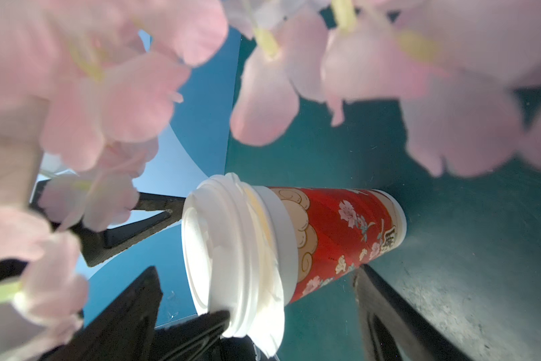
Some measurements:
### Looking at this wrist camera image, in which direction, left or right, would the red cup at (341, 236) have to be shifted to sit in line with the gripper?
Left.

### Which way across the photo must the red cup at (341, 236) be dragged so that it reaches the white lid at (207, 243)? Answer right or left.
Left.

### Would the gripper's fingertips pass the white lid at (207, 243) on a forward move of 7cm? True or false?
True.

